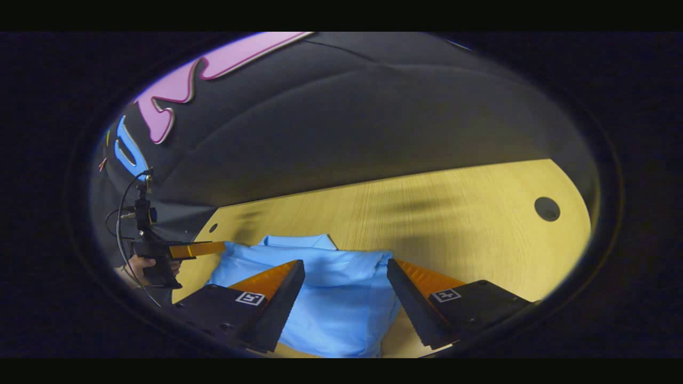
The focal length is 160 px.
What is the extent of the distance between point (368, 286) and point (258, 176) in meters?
0.297

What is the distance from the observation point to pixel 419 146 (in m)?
0.205

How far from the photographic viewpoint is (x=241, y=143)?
20.3cm

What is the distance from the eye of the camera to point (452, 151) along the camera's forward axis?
0.654 feet

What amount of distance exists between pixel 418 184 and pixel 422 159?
1.97 inches

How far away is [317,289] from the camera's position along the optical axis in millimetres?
186

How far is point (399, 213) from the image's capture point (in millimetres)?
226

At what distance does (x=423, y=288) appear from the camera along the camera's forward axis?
8.1 cm

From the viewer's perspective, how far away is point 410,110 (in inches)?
5.81

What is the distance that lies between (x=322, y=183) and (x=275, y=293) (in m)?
0.268

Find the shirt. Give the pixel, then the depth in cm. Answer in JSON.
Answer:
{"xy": [331, 309], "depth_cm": 15.9}

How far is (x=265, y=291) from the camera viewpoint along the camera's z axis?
0.081 metres

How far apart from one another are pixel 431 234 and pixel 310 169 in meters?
0.229

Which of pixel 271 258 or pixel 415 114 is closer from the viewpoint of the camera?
pixel 415 114

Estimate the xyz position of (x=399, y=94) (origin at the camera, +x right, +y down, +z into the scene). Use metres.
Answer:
(0.066, -0.144, 0.129)

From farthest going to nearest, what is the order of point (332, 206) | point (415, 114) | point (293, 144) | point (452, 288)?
point (332, 206) > point (293, 144) > point (415, 114) > point (452, 288)

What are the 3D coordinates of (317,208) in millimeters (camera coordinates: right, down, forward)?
(-46, 7, 307)

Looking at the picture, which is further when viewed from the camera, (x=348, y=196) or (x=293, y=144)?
(x=348, y=196)
